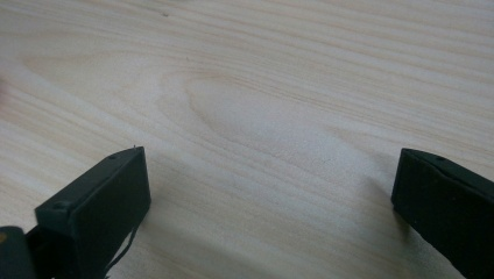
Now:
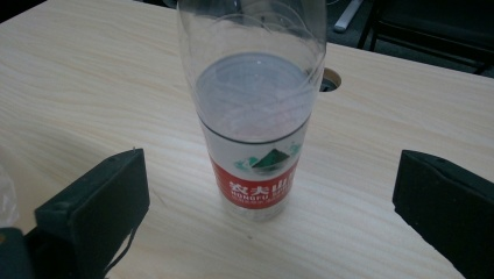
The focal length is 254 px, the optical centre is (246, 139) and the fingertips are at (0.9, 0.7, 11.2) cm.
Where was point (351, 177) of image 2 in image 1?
out of view
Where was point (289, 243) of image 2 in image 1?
[221, 17]
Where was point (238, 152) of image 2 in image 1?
out of view
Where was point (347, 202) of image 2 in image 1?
out of view
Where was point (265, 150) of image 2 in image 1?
out of view
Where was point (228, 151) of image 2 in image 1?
out of view
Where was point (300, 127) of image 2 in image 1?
out of view
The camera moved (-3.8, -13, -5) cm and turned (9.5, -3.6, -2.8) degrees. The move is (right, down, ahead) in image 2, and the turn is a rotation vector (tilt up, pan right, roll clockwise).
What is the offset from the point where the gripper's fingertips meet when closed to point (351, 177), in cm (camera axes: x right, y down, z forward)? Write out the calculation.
Match in image 1: out of view, so can't triangulate
Estimated depth ≈ 23.9 cm
Right of the camera = (x − centre x) × depth / focal length = (351 − 246) × 23.9 / 254 = 9.9 cm
Down from the camera = (y − centre y) × depth / focal length = (177 − 139) × 23.9 / 254 = 3.6 cm
Offset = (right, down, depth) − fingertips = (9.9, 3.6, 23.9) − (0.9, 0.7, 11.2) = (9.0, 2.9, 12.7) cm
Between the fingers? no
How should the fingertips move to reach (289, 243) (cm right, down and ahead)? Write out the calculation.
Match in image 1: (221, 17)
Lens distortion: small
With the camera's turn undone = (221, 17) rotated by (-9.5, 3.6, 2.8) degrees = (243, 65)
Disparity in y = 65 − 243 = -178 px
Pixels from centre = 65 − 139 = -74 px
Depth = (focal length × move down − pixels from centre × move ahead) / disparity = (254 × (-13) − (-74) × (-5)) / (-178) = (-3302 − 370) / (-178) = -3672 / (-178) = 20.6 cm
Right of the camera = (x − centre x) × depth / focal length = (289 − 246) × 20.6 / 254 = 3.5 cm
Down from the camera = (y − centre y) × depth / focal length = (243 − 139) × 20.6 / 254 = 8.4 cm
Offset = (right, down, depth) − fingertips = (3.5, 8.4, 20.6) − (0.9, 0.7, 11.2) = (2.6, 7.7, 9.4) cm
Between the fingers? no
